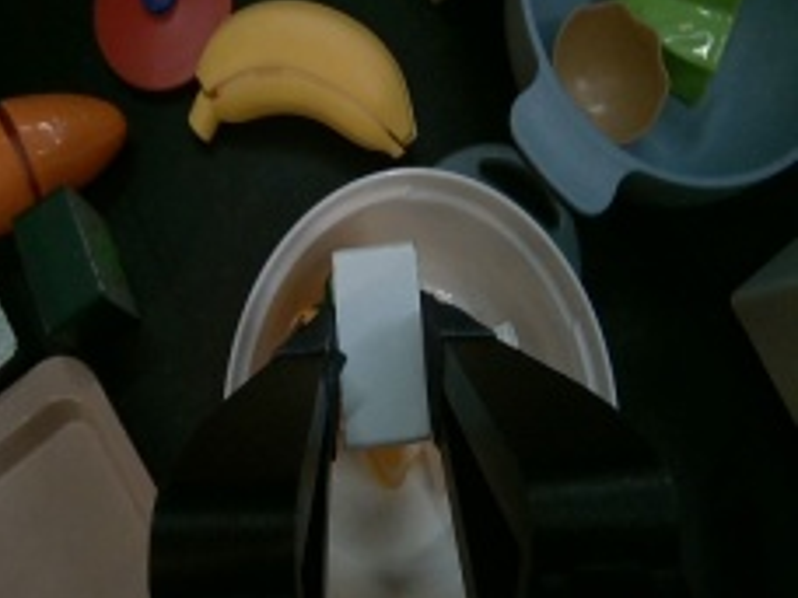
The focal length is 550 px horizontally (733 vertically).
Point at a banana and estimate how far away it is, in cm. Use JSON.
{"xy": [299, 71], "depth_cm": 22.3}
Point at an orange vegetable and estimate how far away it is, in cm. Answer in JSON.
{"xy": [26, 162], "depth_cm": 21.4}
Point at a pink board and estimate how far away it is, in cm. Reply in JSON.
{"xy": [26, 554], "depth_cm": 21.6}
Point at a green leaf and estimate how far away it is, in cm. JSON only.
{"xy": [705, 1], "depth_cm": 22.2}
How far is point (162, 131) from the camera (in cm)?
24.6
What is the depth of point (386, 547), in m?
0.205
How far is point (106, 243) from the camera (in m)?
0.222
